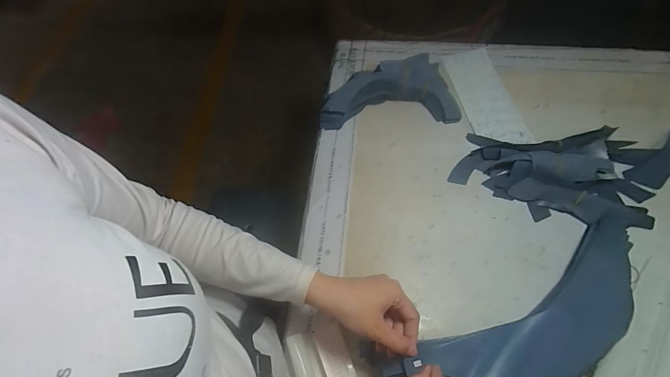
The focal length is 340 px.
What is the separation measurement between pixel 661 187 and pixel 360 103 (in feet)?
1.58

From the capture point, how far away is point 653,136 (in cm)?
55.8

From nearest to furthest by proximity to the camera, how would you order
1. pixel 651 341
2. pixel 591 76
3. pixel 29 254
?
1. pixel 29 254
2. pixel 651 341
3. pixel 591 76

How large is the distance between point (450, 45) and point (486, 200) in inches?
13.51

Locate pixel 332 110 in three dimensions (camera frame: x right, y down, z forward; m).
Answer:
(-0.004, -0.134, 0.582)

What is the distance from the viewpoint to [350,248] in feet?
1.62

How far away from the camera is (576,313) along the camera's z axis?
14.52 inches

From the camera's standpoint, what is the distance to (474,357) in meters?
0.35

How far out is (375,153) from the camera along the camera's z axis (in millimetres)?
568

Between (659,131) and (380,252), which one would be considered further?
(659,131)

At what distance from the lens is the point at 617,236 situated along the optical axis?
0.41 metres

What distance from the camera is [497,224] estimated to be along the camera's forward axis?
1.646ft

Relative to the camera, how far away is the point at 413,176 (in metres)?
0.54

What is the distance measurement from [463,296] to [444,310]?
0.03 m

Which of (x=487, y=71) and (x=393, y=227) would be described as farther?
(x=487, y=71)

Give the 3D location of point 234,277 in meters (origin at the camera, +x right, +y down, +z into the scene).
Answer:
(-0.108, 0.095, 0.361)

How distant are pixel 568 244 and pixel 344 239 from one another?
31.7cm

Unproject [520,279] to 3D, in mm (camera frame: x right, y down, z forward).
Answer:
(254, 125, 462)

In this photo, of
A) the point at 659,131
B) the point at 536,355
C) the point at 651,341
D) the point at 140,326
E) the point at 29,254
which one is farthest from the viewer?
the point at 659,131

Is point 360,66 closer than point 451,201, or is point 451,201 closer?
point 451,201

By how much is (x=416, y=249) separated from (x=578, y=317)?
0.20 meters

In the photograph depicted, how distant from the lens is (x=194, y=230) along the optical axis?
36.5 cm

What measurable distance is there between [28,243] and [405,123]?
1.752ft
